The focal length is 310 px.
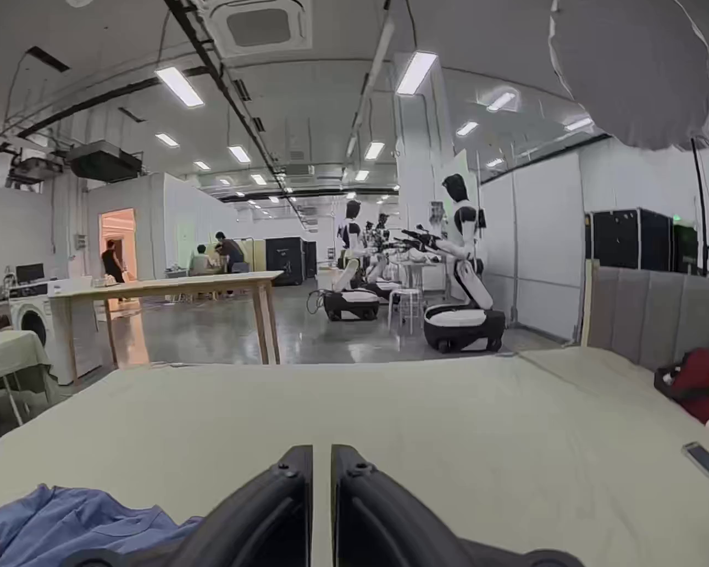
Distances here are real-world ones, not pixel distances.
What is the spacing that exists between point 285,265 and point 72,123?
658.6 centimetres

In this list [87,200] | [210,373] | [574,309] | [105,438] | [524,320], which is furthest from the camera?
[87,200]

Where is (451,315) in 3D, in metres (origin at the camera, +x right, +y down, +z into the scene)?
(0.835, 0.264, 2.604)

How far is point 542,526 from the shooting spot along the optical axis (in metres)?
0.312

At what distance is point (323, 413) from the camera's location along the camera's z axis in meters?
0.733

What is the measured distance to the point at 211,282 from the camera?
5.752 ft

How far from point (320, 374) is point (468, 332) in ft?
6.037

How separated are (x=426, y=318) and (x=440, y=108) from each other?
514.9 centimetres

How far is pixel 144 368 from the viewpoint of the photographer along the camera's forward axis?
3.320ft

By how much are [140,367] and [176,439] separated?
64.5 centimetres

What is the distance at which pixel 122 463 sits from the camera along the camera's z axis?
1.451 ft

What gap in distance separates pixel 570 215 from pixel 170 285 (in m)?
3.305

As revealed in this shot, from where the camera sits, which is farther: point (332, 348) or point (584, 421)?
point (332, 348)

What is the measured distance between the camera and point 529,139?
25.898 ft

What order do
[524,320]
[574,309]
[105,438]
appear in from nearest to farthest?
[105,438] < [574,309] < [524,320]

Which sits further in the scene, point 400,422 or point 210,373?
point 210,373

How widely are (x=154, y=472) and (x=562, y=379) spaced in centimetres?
113.3

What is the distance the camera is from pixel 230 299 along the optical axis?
651.6cm

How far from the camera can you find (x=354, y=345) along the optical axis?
9.713 ft

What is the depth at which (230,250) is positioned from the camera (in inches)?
257.09

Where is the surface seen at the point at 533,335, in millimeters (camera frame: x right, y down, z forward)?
(1922, 513, 2976)

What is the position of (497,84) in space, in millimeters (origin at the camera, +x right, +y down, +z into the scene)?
(3563, -4847, 6209)

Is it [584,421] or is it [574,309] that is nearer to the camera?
[584,421]
